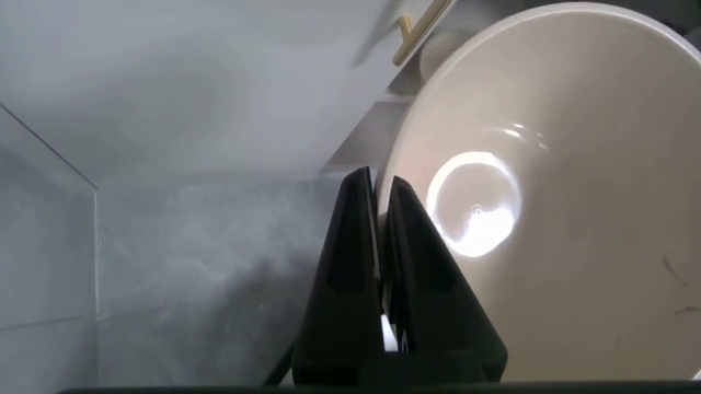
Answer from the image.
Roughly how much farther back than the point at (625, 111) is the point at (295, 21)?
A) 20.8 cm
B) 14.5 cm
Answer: B) 14.5 cm
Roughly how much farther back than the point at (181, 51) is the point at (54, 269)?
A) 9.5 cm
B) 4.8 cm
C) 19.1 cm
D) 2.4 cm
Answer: C) 19.1 cm
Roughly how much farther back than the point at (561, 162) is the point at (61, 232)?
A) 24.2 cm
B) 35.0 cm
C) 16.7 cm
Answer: B) 35.0 cm
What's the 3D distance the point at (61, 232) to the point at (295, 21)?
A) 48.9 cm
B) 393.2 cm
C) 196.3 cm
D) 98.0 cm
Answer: A) 48.9 cm
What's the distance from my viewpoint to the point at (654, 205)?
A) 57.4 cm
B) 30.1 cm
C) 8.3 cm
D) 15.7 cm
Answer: D) 15.7 cm
